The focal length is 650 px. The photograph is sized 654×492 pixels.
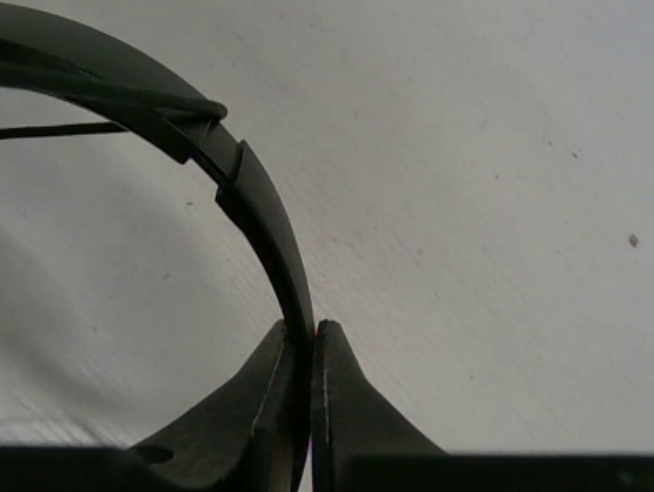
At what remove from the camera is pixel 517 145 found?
0.33 m

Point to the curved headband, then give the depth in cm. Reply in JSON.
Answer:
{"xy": [53, 52], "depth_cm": 10.2}

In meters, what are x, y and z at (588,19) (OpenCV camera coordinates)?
(0.136, -0.118, 0.337)

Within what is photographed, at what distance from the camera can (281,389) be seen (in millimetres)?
101

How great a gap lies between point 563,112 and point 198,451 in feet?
1.01

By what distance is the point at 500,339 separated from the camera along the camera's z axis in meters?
0.32

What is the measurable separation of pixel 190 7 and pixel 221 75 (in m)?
0.03

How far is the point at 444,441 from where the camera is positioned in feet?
1.04

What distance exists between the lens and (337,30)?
1.022 feet

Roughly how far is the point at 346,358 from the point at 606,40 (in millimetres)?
292

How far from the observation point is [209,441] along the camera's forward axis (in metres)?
0.08

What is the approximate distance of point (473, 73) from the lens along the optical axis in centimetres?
32.5

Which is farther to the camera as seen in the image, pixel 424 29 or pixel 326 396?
pixel 424 29

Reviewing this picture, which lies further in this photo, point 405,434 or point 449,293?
point 449,293

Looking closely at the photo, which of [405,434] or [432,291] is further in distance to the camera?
[432,291]

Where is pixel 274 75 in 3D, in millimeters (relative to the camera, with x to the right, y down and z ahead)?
(-24, -79, 305)

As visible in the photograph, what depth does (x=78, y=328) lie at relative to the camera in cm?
28.6

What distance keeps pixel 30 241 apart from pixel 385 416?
0.780ft
